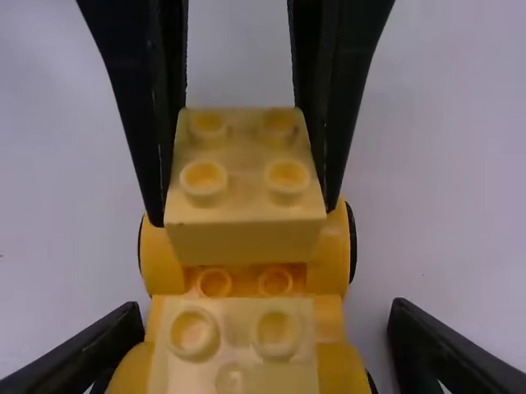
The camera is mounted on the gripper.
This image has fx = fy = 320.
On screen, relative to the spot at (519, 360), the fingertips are higher.
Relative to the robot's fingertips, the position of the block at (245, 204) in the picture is higher.
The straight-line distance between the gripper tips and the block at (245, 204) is 5 cm.
